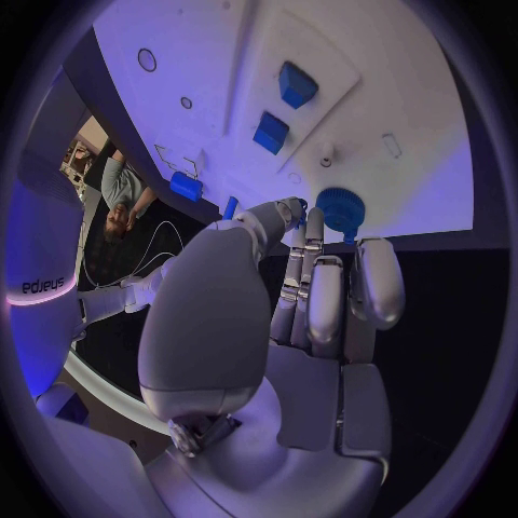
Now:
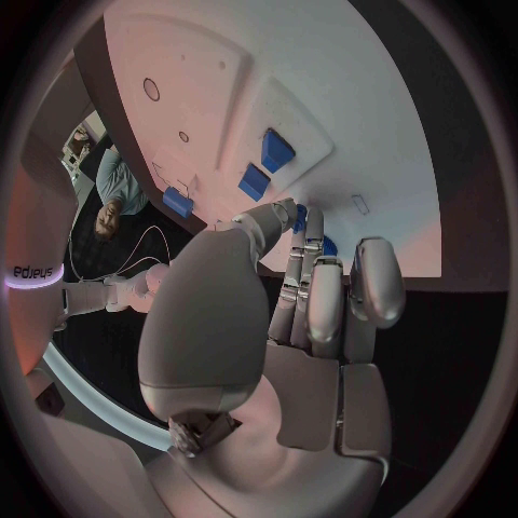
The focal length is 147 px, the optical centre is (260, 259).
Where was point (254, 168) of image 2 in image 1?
[269, 117]
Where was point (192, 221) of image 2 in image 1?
[203, 206]
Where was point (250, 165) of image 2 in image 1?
[265, 114]
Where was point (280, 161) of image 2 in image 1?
[301, 96]
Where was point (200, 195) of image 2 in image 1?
[208, 174]
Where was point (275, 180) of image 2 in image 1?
[295, 127]
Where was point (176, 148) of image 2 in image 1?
[179, 121]
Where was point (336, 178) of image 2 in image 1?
[363, 116]
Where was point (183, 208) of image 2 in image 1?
[193, 192]
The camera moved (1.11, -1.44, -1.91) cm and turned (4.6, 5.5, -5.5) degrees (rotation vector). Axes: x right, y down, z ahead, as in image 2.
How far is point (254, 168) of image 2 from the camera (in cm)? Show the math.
Same point in image 1: (269, 117)
Lens distortion: too large to triangulate
Depth ~ 11.3 cm
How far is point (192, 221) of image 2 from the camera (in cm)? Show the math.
Same point in image 1: (203, 206)
Lens distortion: too large to triangulate
Depth ~ 43.0 cm
